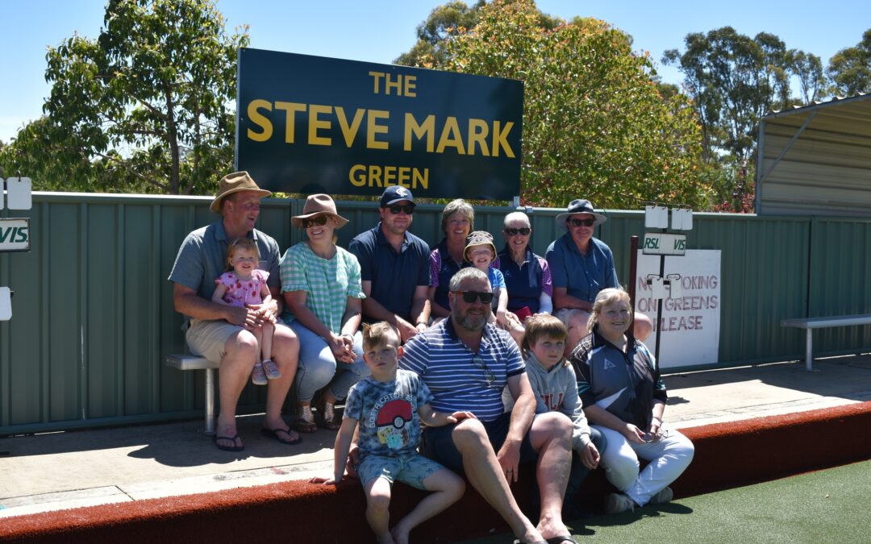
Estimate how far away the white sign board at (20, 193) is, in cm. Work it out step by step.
Endpoints: (18, 177), (18, 210)
Physical size ≈ 19.9 cm
Size in pixels = 210 - 177 = 33 px
Focal length ≈ 920 px
Depth = focal length · physical size / size in pixels = 920 · 19.9 / 33 = 554.8 cm
